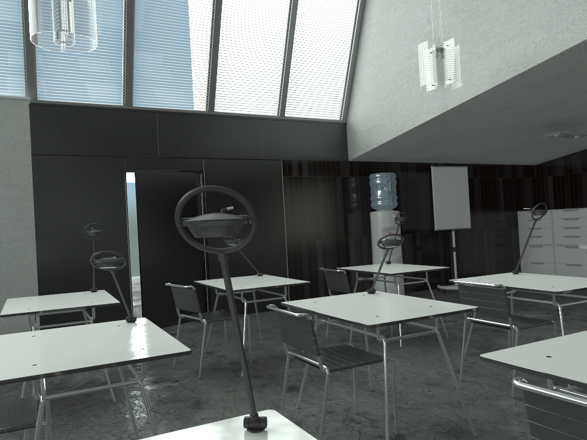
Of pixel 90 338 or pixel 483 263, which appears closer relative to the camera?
pixel 90 338

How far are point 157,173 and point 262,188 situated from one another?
1.40 metres

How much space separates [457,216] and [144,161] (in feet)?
15.0

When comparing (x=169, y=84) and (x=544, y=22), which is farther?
(x=169, y=84)

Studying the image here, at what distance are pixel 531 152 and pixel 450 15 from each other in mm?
3521

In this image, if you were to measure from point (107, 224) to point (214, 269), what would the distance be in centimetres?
137

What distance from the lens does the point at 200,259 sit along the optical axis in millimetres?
6245

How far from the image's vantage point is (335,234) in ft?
23.3

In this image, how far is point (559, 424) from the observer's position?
1280 mm

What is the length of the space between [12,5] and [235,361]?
4178 mm

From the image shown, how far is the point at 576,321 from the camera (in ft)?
17.0

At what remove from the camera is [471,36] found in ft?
17.3

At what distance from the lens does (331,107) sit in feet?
23.3

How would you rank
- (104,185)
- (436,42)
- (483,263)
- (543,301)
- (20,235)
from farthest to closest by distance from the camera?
1. (483,263)
2. (104,185)
3. (20,235)
4. (436,42)
5. (543,301)

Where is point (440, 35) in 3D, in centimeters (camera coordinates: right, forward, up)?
(163, 565, 205)

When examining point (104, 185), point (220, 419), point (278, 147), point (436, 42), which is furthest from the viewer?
point (278, 147)

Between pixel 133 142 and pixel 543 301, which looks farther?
pixel 133 142

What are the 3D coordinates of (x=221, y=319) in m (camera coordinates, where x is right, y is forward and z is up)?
(-0.56, 3.96, -0.78)

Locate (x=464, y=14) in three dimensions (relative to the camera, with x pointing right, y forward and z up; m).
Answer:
(1.80, 5.35, 2.17)

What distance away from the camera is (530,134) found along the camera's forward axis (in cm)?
697

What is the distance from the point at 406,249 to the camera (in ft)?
25.2

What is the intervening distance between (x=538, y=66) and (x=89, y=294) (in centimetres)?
435

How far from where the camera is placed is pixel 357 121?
7045mm
